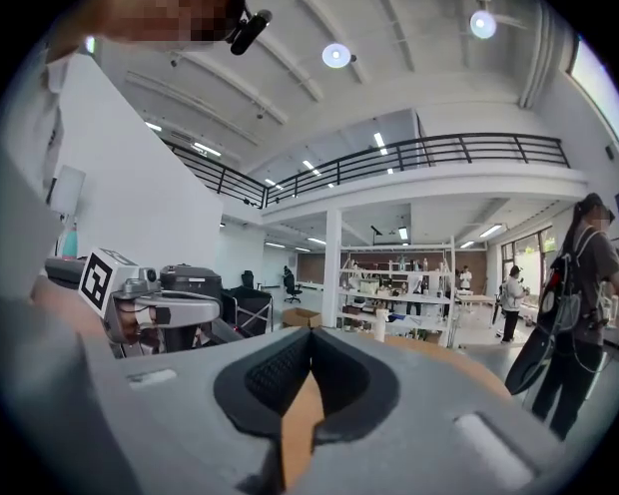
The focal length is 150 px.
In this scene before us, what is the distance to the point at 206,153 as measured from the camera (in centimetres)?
492.5

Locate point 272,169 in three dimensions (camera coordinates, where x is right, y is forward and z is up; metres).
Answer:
(-1.762, 6.554, 3.683)

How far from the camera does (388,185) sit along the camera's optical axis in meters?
2.29

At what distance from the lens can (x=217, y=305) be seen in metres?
0.18

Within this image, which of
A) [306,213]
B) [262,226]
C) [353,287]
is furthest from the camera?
[262,226]

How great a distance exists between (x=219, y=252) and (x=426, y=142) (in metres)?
6.03

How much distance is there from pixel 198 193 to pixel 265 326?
1.90m

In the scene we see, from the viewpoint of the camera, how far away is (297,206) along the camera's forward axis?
341.6 cm

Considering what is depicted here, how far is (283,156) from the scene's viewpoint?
4.59m

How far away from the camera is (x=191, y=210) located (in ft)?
5.23

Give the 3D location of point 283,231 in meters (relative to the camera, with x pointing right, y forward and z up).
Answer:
(-0.861, 4.853, 0.537)

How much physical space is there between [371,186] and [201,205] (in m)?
2.66

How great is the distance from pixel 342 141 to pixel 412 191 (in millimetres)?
3950

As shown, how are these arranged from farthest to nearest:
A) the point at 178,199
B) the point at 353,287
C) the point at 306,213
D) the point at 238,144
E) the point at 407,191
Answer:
1. the point at 238,144
2. the point at 306,213
3. the point at 353,287
4. the point at 407,191
5. the point at 178,199

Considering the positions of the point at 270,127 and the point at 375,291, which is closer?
the point at 375,291

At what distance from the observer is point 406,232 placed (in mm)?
3465

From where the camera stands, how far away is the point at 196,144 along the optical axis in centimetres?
428.5

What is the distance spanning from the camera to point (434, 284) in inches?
202.04

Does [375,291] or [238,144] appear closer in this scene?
[375,291]

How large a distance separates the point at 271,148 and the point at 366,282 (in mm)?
5252

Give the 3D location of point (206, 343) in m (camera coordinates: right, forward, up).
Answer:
(-0.533, 0.608, -0.492)

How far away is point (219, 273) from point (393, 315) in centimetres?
468.8
